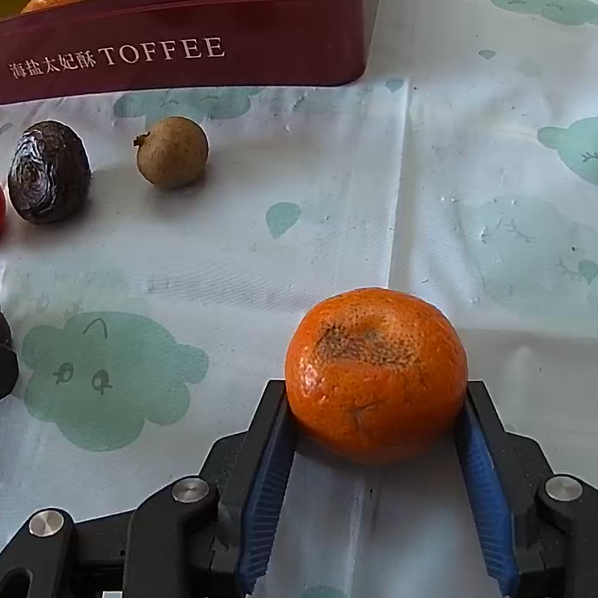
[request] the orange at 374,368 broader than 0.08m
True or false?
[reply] False
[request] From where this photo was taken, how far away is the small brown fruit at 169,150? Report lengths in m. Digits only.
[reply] 0.151
